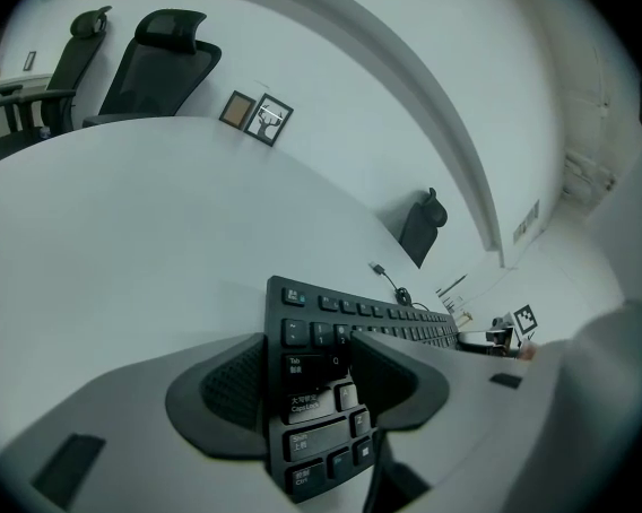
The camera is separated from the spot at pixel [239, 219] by 7 inches.
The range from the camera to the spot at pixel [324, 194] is 21 inches.
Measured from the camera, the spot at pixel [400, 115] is 27 inches away.
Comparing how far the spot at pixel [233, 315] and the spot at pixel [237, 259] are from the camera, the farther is the spot at pixel [237, 259].
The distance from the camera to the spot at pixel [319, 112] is 25 inches.
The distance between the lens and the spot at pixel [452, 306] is 77 inches.
